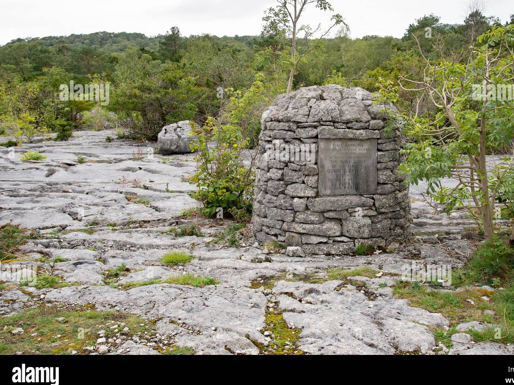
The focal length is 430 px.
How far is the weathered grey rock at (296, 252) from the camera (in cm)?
666.0
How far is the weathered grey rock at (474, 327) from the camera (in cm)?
419.9
